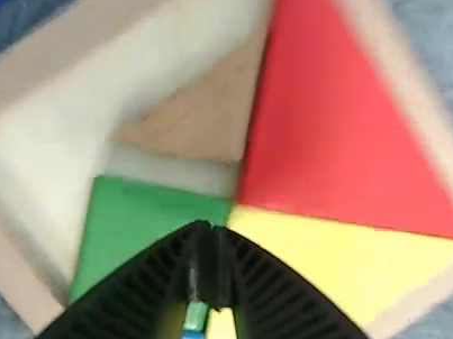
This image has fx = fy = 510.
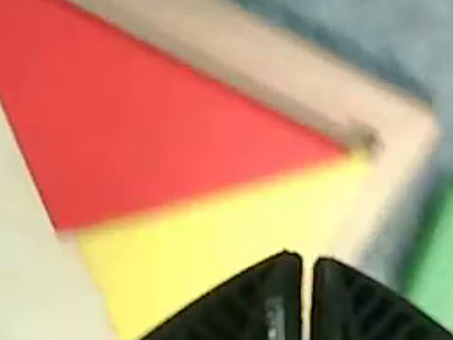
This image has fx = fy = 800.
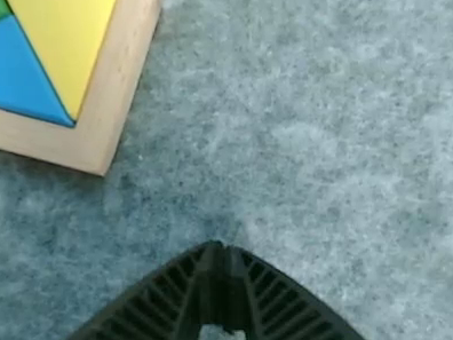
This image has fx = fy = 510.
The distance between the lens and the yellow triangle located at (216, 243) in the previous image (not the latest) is 18.4 cm.
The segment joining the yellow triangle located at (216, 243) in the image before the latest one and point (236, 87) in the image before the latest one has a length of 3.6 cm.
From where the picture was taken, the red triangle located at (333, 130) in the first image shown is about 13.2 cm away.
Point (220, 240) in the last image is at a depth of 13.1 cm.
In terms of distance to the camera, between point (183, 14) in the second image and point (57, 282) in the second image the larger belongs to point (57, 282) in the second image.
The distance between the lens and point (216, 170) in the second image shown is 17.8 cm.
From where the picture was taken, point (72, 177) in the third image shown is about 13.5 cm away.
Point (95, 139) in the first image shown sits 13.3 cm from the camera.
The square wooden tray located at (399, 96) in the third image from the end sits 13.3 cm from the camera.
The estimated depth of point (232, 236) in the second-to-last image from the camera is 18.3 cm.
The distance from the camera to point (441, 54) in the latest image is 13.7 cm.
